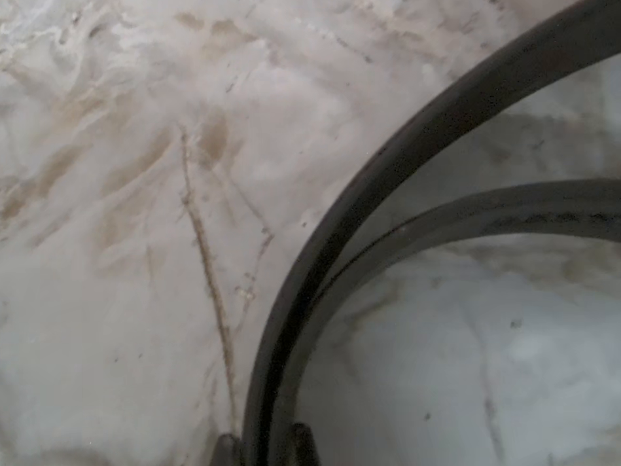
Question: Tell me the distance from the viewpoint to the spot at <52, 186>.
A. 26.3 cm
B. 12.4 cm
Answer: B

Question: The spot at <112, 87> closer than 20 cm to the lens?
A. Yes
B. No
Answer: A

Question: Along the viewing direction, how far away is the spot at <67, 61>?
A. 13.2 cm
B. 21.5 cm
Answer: A

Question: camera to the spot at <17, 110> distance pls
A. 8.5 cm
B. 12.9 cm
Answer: B

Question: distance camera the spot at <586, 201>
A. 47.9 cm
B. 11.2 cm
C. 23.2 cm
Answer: B

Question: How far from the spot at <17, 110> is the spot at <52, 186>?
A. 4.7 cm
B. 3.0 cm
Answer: B

